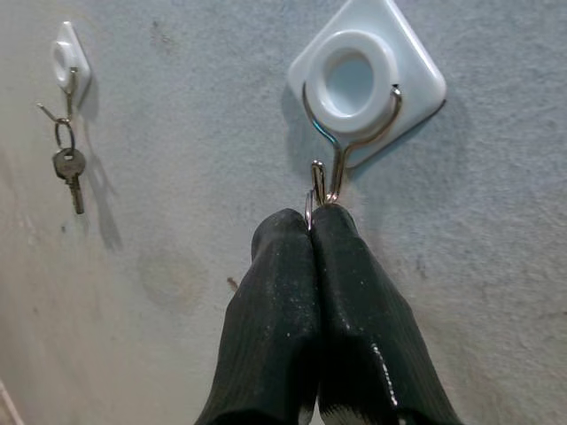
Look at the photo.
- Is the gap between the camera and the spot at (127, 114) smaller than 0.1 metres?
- no
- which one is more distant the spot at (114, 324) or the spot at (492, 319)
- the spot at (114, 324)
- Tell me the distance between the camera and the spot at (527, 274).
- approx. 0.087 metres
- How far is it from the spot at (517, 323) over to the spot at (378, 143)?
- approx. 0.059 metres
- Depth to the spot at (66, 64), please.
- approx. 0.211 metres
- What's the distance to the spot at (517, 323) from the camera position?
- approx. 0.091 metres
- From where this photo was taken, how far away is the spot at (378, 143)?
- approx. 0.102 metres
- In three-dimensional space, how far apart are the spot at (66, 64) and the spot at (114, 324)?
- approx. 0.182 metres
